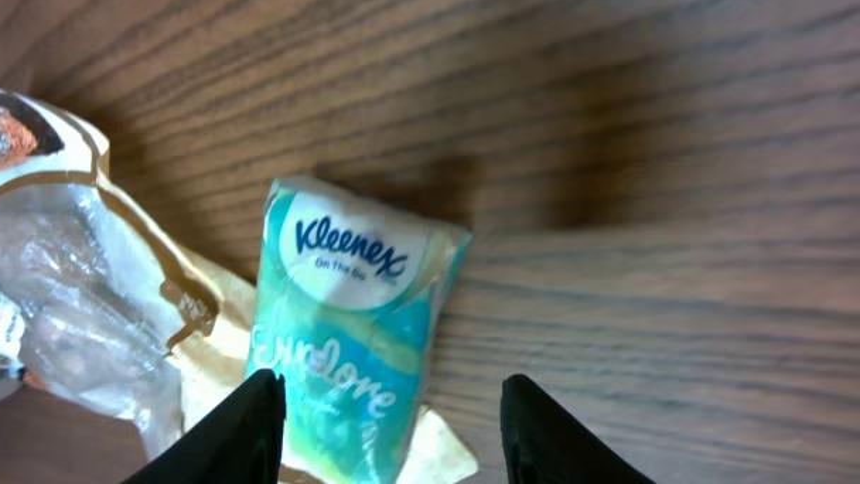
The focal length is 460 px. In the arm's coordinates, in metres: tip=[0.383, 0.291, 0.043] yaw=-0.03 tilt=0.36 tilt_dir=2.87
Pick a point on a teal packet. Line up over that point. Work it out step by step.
Teal packet: pixel (358, 259)
Spot straight below the gripper: (428, 350)
Offset right in the picture ≈ -0.018 m
Offset up in the picture ≈ 0.020 m
Picture right, in the arm's axes = (cos(yaw), sin(yaw)) = (cos(-0.03), sin(-0.03)) = (1.000, -0.030)
Picture up, in the arm's axes = (-sin(yaw), cos(yaw)) = (0.030, 1.000)
Move = offset right × picture right + offset up × picture up = -0.018 × (1.000, -0.030) + 0.020 × (0.030, 1.000) = (-0.017, 0.021) m
New position = tip + move = (0.383, 0.291) + (-0.017, 0.021) = (0.366, 0.312) m
Distance to move = √((-0.017)² + 0.021²) = 0.027 m
Already lined up (within 0.02 m)? 0.027 ≥ 0.02, so no
